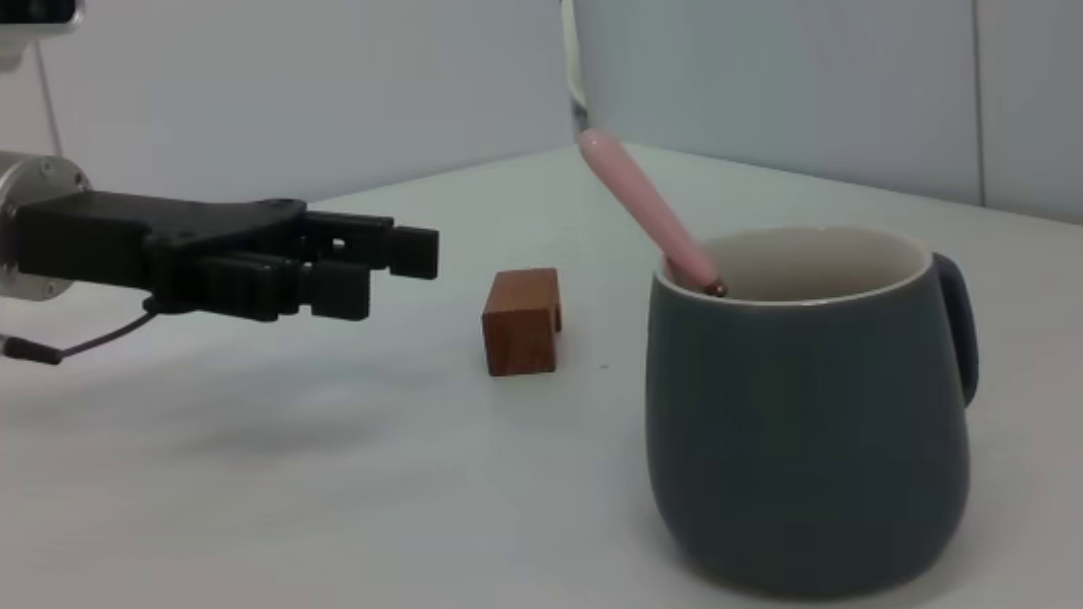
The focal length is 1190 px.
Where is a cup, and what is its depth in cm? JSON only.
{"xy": [812, 393], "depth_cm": 31.3}
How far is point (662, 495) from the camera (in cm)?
35.2
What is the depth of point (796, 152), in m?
0.827
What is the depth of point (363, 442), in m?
0.466
